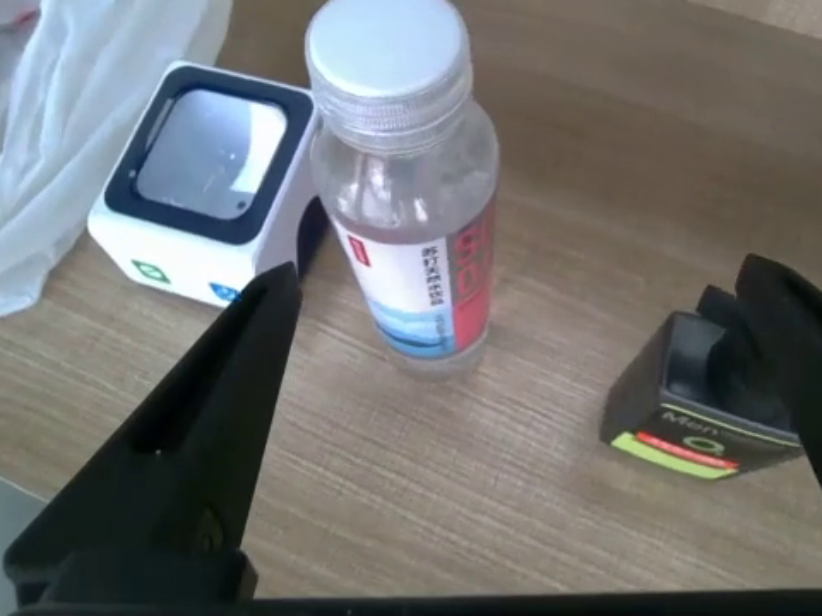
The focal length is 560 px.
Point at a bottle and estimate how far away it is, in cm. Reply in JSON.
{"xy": [406, 189], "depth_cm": 15.1}
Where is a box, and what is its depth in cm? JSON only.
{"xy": [706, 402], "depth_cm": 19.2}
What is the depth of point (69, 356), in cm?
30.3
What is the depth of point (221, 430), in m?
0.08
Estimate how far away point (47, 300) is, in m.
0.32
